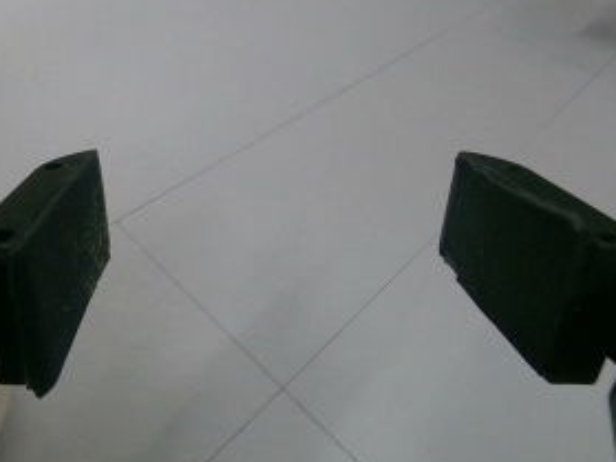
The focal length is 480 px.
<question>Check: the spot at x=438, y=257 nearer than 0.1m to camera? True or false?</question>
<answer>False.</answer>
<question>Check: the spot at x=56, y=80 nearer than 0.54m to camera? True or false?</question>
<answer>True.</answer>
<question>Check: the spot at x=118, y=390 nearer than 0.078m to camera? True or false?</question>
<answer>False.</answer>
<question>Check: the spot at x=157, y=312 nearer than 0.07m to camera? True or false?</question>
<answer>False.</answer>
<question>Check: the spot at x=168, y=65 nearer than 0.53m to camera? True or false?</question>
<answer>True.</answer>
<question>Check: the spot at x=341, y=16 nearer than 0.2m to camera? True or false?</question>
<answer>False.</answer>
